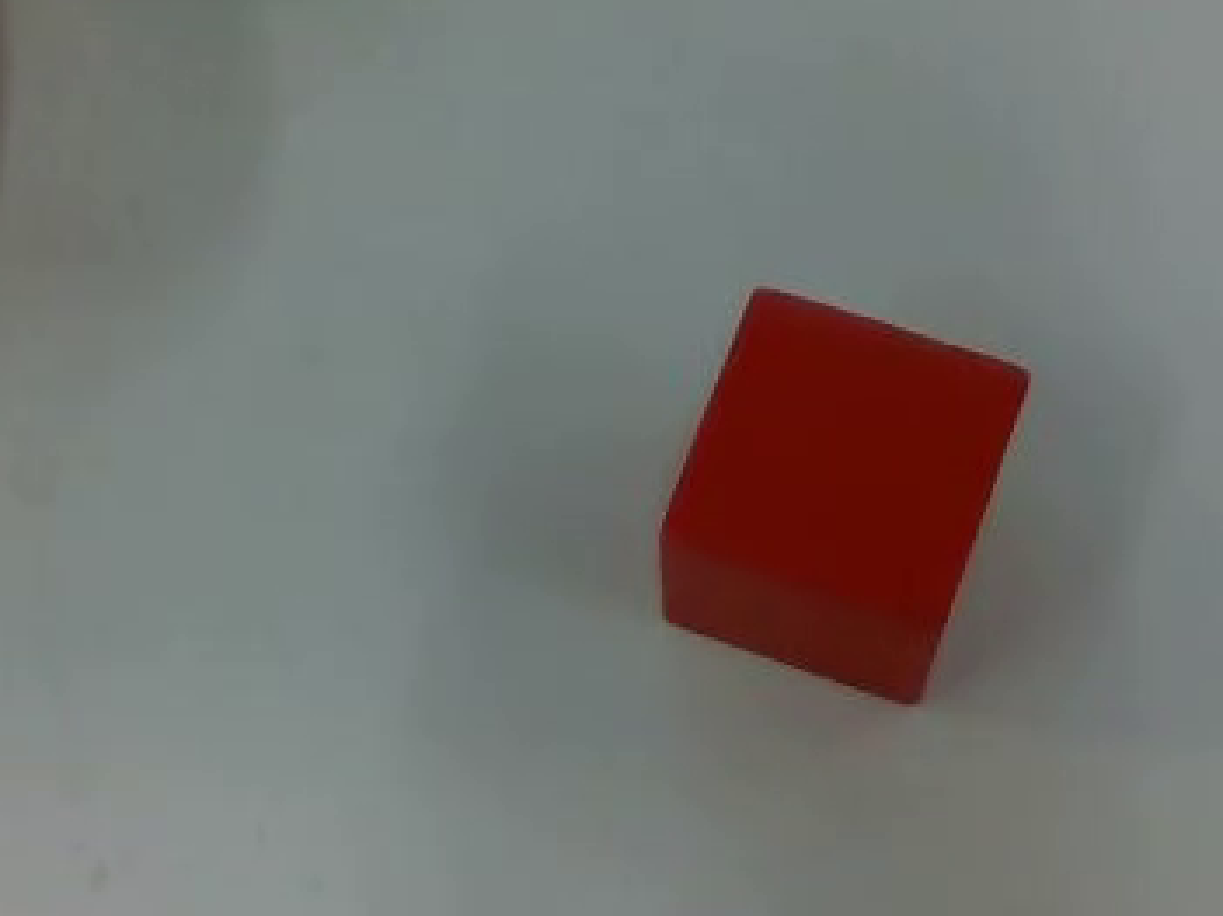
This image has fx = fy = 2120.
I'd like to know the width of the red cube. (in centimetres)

Around 4.9 centimetres

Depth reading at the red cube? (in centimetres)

Around 34.1 centimetres

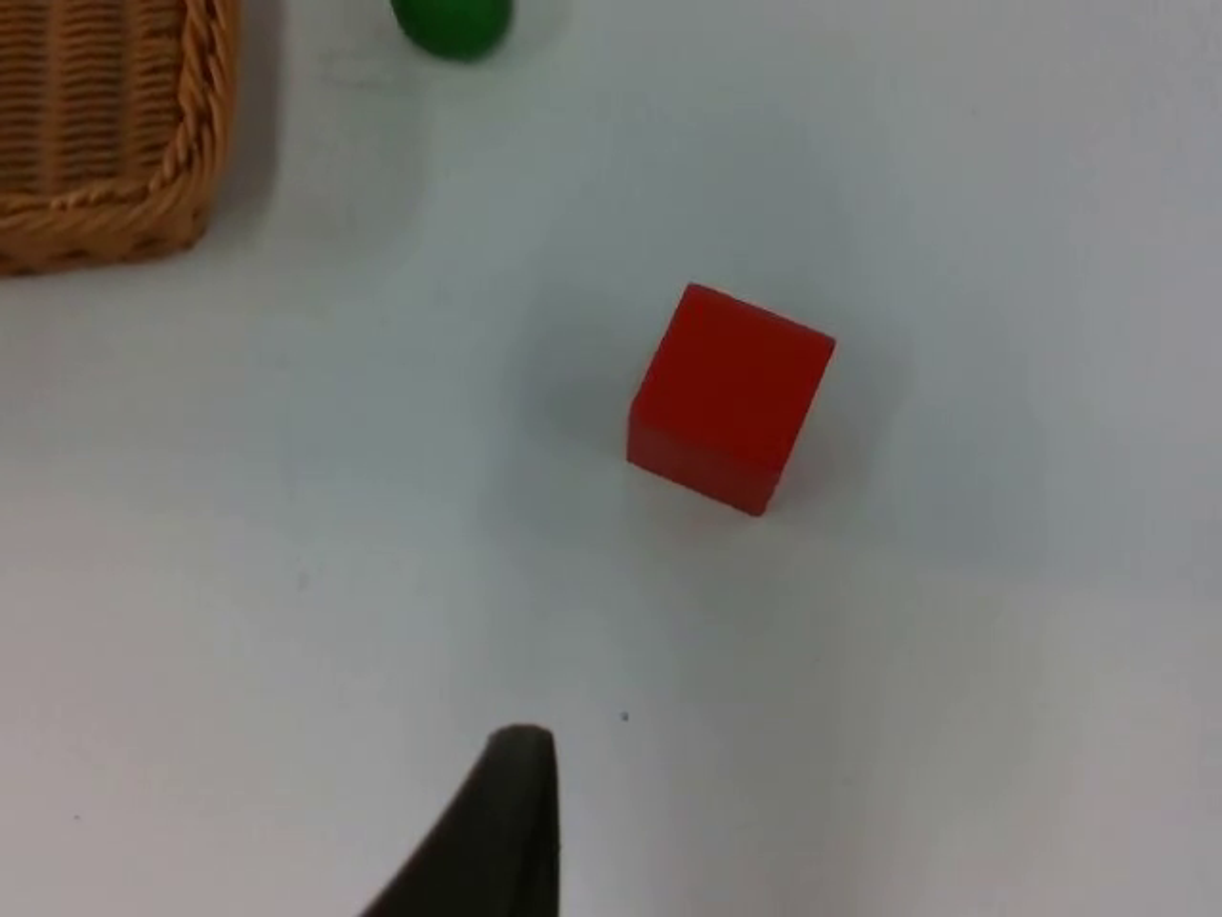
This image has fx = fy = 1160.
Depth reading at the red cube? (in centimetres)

Around 34.1 centimetres

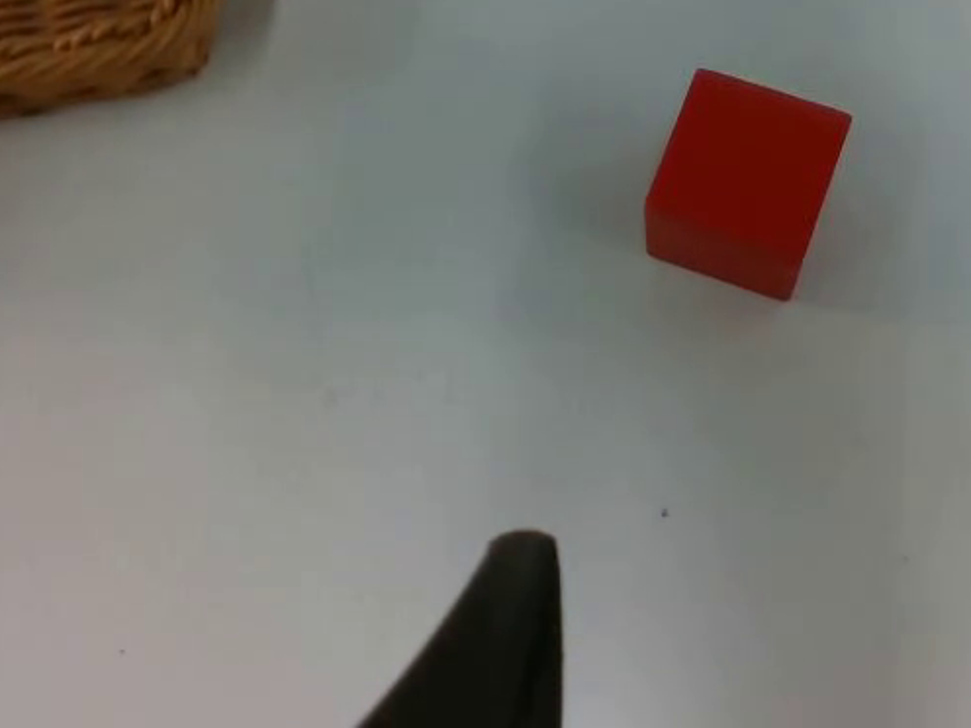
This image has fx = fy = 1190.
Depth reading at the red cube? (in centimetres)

Around 34.4 centimetres

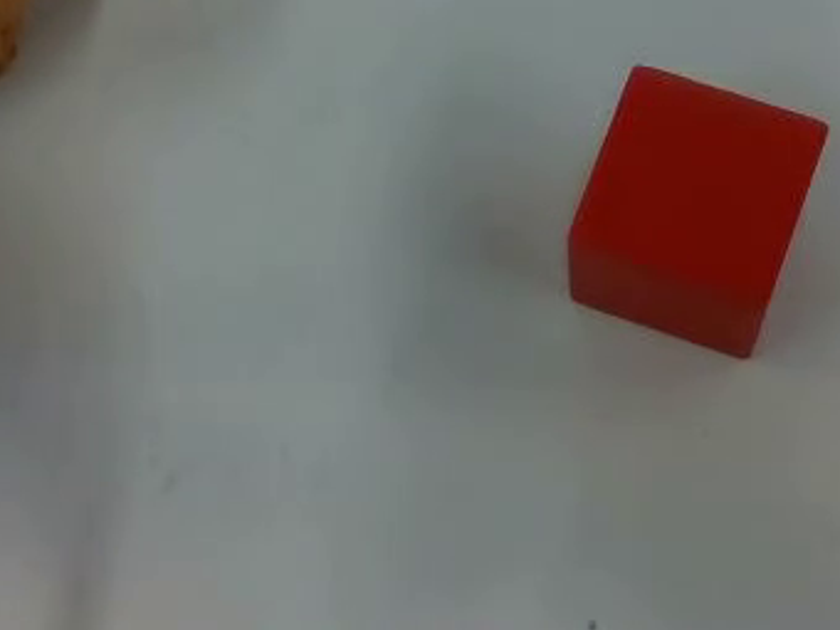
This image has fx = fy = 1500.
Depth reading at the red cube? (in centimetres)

Around 34.4 centimetres

